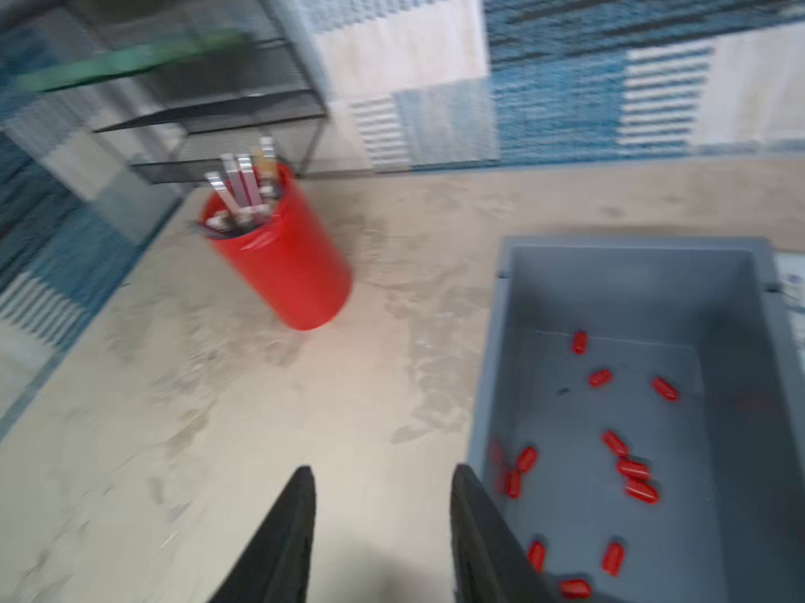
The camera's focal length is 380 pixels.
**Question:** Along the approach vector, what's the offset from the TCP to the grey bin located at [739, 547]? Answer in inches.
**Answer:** 2.8

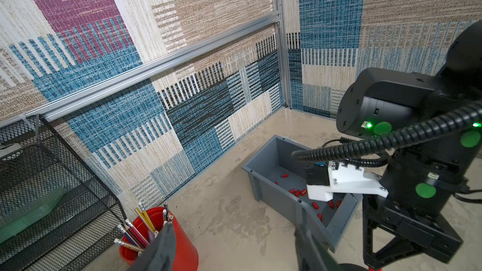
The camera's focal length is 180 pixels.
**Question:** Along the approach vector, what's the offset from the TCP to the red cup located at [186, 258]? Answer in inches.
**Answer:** 6.6

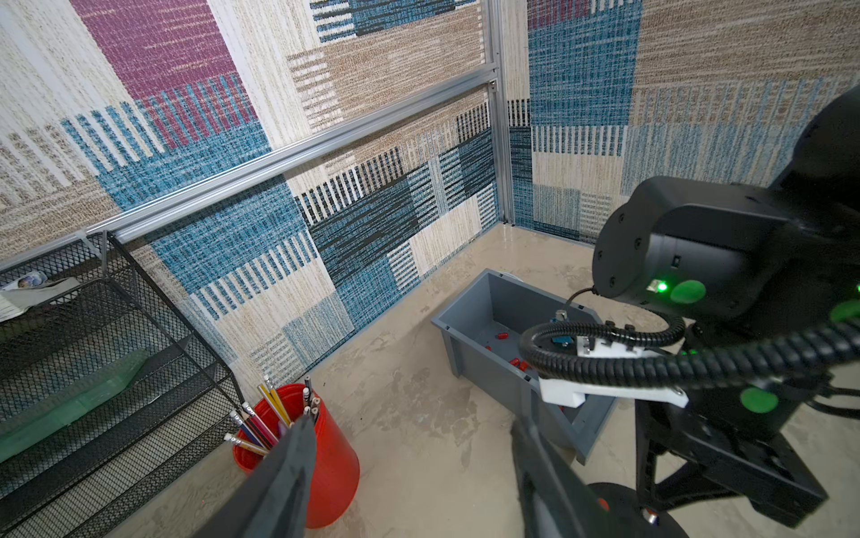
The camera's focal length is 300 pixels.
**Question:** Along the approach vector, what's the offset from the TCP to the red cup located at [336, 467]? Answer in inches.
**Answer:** 6.6

